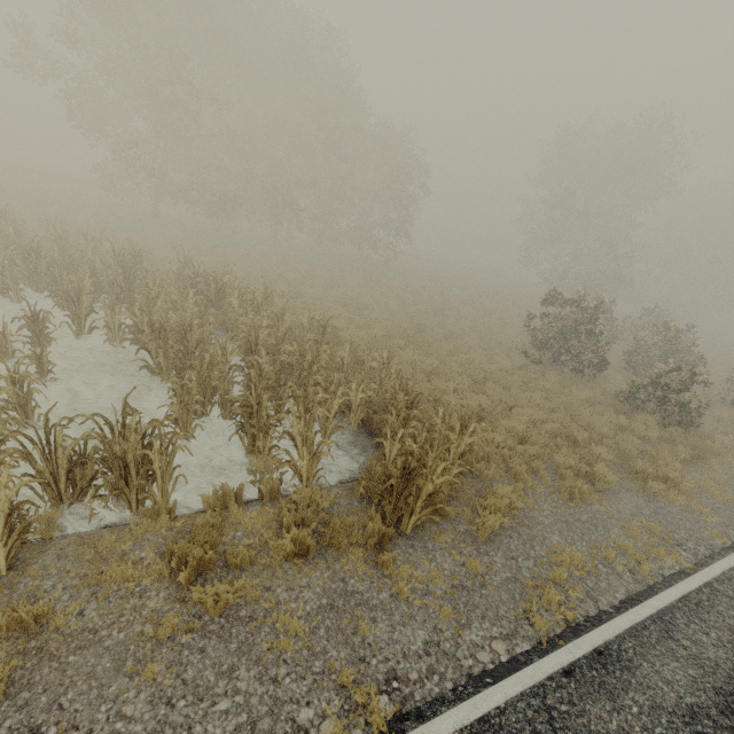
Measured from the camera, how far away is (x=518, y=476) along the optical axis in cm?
823

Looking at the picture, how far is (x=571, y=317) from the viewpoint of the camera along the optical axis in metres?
15.6

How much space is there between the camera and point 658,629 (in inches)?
211

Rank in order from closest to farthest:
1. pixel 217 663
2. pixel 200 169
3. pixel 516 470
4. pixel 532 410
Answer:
pixel 217 663
pixel 516 470
pixel 532 410
pixel 200 169

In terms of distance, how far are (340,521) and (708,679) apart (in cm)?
521

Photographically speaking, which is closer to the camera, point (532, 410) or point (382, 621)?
point (382, 621)

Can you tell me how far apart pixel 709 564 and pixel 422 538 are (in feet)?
18.9

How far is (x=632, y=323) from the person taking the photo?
27.5 m

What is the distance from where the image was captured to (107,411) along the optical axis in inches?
318

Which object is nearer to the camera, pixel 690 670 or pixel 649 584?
pixel 690 670

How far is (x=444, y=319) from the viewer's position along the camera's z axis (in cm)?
2158

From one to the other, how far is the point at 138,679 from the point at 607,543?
7715mm

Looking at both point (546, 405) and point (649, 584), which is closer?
point (649, 584)

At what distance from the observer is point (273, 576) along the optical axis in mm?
4883

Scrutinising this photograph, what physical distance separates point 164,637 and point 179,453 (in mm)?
3967

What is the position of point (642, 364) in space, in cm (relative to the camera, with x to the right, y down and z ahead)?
(1419, -15, 1888)

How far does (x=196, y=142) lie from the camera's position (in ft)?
83.0

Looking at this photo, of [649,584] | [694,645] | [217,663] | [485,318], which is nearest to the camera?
[217,663]

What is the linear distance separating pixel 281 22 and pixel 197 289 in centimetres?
2499

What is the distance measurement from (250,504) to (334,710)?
312 cm

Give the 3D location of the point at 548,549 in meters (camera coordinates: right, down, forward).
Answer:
(3.24, 3.26, 6.54)
